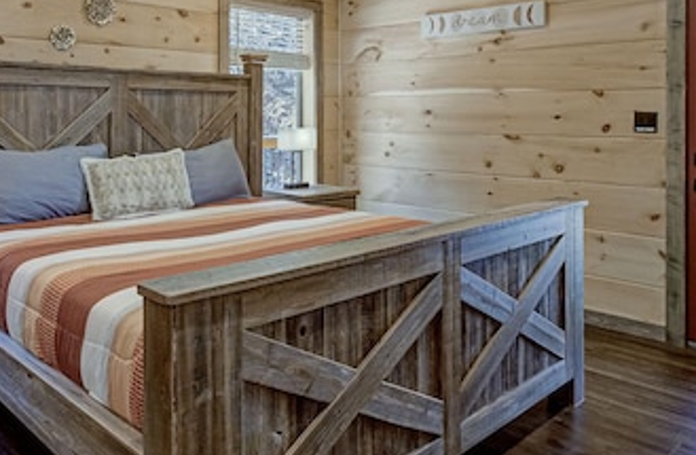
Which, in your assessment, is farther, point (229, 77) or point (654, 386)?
point (229, 77)

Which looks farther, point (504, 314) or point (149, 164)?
point (149, 164)

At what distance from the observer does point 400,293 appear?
211 cm

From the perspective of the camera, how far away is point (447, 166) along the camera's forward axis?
485cm

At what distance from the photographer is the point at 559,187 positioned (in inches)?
171

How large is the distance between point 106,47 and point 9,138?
0.90 m

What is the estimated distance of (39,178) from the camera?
3137 mm

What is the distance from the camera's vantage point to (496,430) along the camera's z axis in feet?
8.60

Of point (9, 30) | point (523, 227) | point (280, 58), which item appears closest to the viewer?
point (523, 227)

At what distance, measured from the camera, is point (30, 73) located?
334cm

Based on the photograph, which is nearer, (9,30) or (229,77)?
(9,30)

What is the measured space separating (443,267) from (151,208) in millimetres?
1786

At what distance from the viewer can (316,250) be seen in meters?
1.88

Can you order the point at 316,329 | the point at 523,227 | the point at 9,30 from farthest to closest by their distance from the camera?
the point at 9,30 → the point at 523,227 → the point at 316,329

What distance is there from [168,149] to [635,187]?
2774 millimetres

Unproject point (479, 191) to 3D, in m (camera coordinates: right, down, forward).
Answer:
(0.88, -0.27, 4.73)

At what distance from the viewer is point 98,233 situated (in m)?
2.79

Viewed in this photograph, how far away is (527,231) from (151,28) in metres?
2.70

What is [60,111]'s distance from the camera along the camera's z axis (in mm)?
3495

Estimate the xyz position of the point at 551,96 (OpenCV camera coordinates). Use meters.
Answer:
(1.26, -0.84, 4.30)

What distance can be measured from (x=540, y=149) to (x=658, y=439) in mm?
1988

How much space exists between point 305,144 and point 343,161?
768 millimetres

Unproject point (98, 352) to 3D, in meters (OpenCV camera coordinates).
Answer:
(-0.70, 0.35, 1.83)
